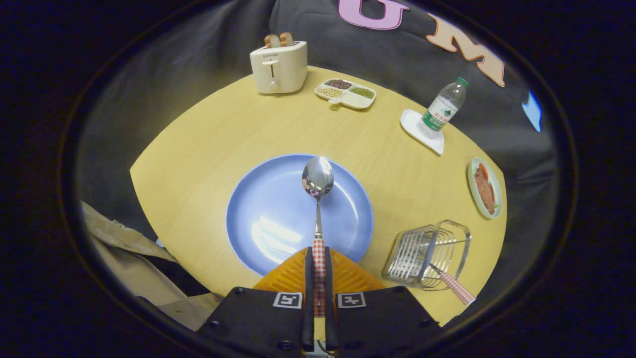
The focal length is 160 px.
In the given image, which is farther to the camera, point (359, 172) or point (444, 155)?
point (444, 155)

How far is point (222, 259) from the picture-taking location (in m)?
0.198

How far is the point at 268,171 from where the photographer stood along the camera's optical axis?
245 mm

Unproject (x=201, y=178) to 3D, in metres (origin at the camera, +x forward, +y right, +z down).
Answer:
(0.254, -0.233, -0.016)

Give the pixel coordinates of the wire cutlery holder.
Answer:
(425, 253)

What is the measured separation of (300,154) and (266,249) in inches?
6.73

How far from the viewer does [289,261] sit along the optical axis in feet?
0.375

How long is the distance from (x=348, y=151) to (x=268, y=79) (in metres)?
0.293

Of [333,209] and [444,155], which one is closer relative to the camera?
[333,209]

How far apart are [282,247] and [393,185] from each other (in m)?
0.225

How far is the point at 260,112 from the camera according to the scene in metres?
0.339

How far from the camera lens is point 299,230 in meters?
0.226

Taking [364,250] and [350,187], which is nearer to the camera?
[364,250]

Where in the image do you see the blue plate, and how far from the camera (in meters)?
[269, 219], 0.228 meters

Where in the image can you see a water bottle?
(444, 107)

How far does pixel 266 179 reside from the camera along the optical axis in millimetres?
246

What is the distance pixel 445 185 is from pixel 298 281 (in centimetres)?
36.1

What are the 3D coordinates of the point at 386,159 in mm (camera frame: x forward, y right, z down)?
(303, 131, -60)

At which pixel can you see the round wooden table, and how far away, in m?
(208,144), 0.289 m

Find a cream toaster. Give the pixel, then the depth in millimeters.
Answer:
(278, 67), 270 millimeters

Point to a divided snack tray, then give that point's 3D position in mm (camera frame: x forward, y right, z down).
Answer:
(345, 93), at (368, 64, -285)

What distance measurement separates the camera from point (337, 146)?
12.07 inches

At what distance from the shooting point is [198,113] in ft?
1.098
